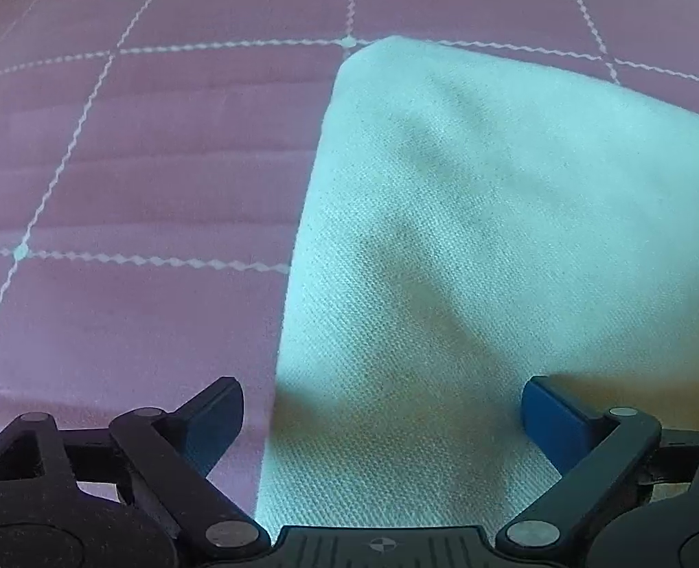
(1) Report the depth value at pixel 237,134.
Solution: 24.0 centimetres.
